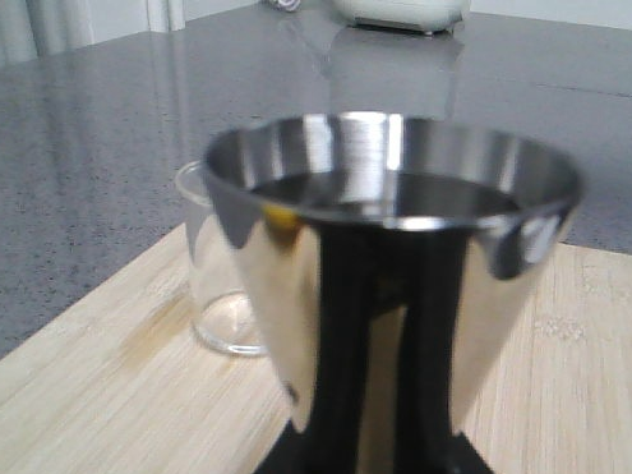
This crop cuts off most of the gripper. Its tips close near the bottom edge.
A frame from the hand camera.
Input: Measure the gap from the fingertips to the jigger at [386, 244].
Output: 2.7 in, roughly.
